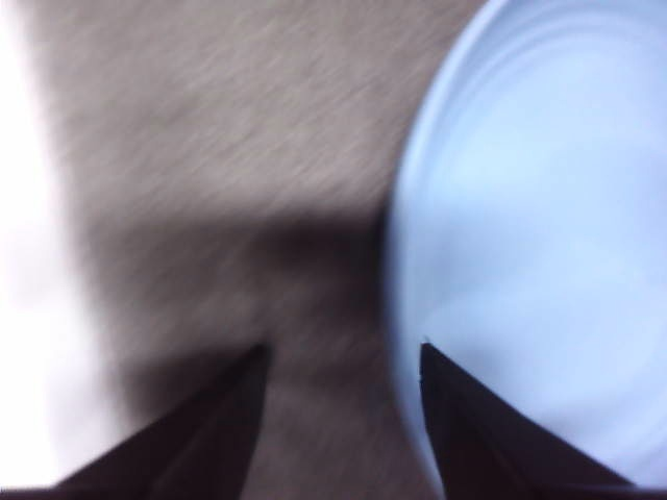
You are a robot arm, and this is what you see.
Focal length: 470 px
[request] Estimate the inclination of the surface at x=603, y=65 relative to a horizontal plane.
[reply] Roughly 1 deg
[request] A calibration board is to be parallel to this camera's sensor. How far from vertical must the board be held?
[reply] Roughly 66 deg
